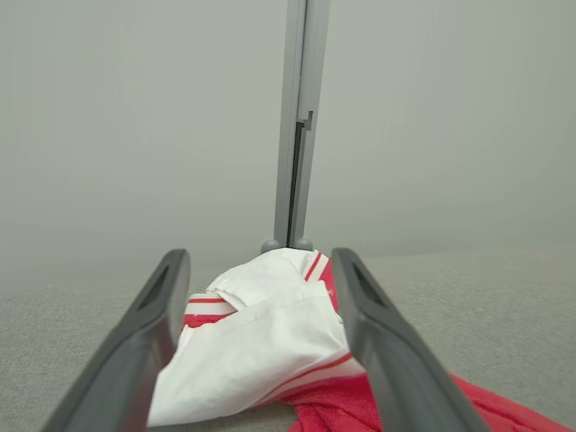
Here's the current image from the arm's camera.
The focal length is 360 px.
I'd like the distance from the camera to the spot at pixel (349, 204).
29.8 inches.
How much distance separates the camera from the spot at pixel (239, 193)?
26.9 inches.
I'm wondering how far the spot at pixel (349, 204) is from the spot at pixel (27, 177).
23.4 inches.
